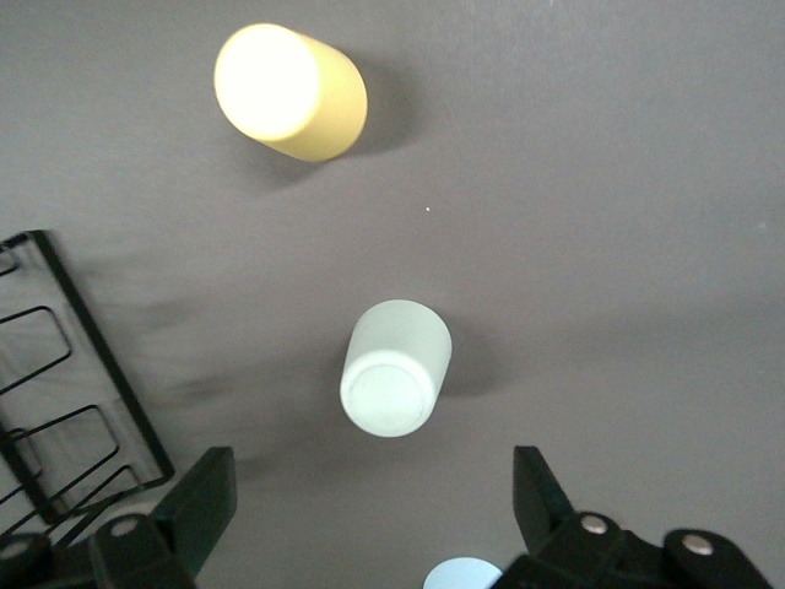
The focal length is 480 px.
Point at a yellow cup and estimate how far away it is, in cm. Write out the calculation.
Pixel: (290, 91)
Edge pixels: (266, 144), (314, 40)
Size in pixels = sqrt((314 - 266)^2 + (144 - 40)^2) = 115 px
Real size: about 6.1 cm
Distance from the camera = focal length * real size / size in pixels = 480 * 6.1 / 115 = 25.5 cm
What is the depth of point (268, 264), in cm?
35.2
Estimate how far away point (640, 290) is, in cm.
33.4
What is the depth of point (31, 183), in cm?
35.1
